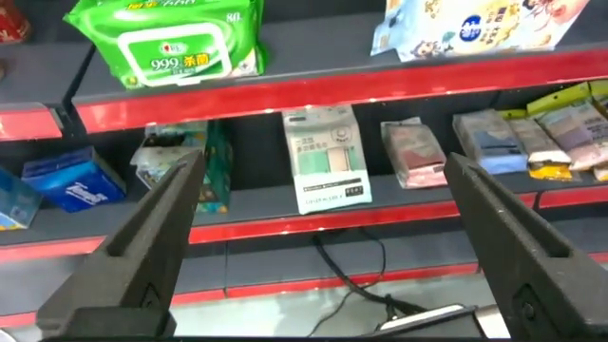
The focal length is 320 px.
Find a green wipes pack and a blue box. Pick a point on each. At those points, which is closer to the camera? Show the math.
Green wipes pack: at (171, 43), depth ≈ 34.7 cm
Blue box: at (70, 179), depth ≈ 65.8 cm
Comparison: 34.7 < 65.8
Closer to the camera: green wipes pack
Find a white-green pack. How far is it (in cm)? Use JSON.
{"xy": [326, 156], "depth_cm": 71.9}
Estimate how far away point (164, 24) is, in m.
0.334
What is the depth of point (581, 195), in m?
0.782
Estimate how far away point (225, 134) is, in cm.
77.6
